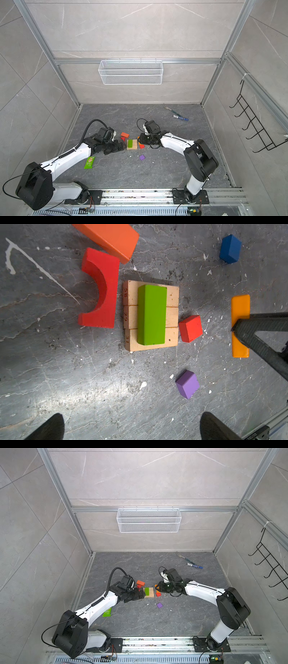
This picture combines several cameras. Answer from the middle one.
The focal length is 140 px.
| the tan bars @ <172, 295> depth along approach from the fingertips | 12.4 centimeters. |
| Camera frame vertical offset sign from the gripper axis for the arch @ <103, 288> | Up. |
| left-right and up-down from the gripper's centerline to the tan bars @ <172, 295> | 5.3 centimeters right; 5.7 centimeters up. |
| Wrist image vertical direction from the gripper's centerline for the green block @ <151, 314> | Up. |
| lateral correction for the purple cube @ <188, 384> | 8.7 centimeters right. |
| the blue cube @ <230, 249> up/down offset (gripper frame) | 11.1 centimeters up. |
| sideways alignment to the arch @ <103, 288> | 2.5 centimeters left. |
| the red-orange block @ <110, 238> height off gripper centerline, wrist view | 11.0 centimeters up. |
